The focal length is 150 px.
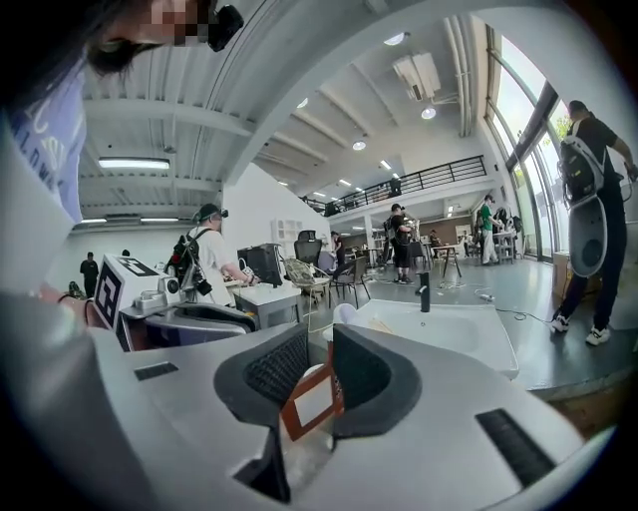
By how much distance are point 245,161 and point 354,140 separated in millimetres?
6292

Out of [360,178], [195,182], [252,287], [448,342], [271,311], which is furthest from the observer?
[360,178]

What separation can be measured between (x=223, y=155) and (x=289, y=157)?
562.2 cm

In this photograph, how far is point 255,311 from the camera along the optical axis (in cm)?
102.7

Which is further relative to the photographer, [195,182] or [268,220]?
[268,220]

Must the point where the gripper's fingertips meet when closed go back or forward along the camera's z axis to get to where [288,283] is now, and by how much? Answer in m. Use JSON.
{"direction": "forward", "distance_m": 1.212}

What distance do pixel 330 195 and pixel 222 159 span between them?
648.6cm

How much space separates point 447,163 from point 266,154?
777.8 centimetres

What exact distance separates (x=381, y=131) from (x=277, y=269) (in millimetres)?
7238

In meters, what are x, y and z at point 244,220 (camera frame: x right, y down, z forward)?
(-1.862, -0.753, 3.432)

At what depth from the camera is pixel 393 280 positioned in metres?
3.19

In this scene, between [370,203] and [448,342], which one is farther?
[370,203]

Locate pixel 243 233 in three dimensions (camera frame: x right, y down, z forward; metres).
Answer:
(-1.841, -0.425, 3.367)

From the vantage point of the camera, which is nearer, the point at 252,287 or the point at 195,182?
the point at 252,287

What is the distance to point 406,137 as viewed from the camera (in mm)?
4936

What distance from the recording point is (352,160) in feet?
21.50

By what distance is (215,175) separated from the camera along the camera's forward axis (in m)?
2.65

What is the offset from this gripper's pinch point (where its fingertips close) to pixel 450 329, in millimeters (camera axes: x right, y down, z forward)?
(505, 251, 329)

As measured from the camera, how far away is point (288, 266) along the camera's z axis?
1512mm

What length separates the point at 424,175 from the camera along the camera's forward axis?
492.2 cm

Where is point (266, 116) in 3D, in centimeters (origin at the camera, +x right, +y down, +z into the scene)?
(-61.9, -153.9, 133.3)

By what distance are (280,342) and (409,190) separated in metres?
7.22

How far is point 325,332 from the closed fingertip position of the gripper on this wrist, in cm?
51.0

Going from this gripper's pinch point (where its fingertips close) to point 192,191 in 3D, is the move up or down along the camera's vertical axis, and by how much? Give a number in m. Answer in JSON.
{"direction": "up", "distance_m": 1.582}

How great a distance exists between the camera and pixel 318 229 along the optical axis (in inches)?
231.13

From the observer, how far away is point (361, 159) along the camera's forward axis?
6.33m

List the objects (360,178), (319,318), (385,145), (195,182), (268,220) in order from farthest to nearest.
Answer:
(360,178) > (385,145) > (268,220) > (195,182) > (319,318)
